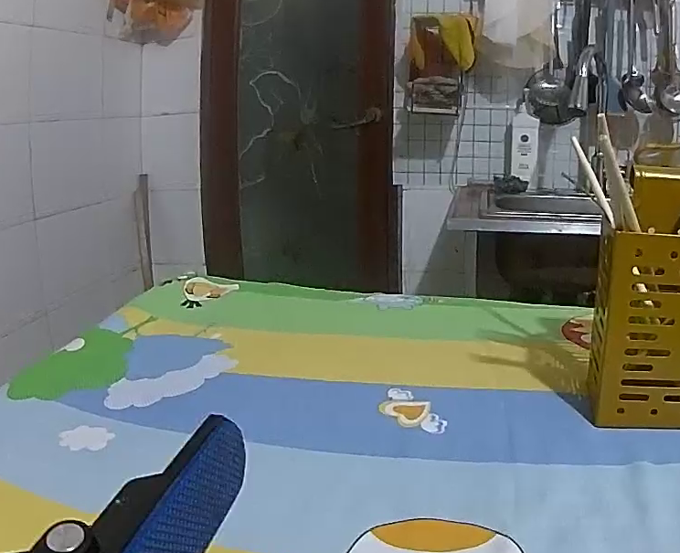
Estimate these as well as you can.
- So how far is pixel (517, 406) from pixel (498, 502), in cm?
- Approximately 10.8 centimeters.
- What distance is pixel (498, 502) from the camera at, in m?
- Approximately 0.267 meters.
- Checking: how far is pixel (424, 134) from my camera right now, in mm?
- Approximately 1584 millimeters.
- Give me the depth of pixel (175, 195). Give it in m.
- Approximately 1.840 meters.
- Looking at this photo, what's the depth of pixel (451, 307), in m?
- Approximately 0.568 meters.
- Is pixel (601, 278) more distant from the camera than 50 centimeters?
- No.
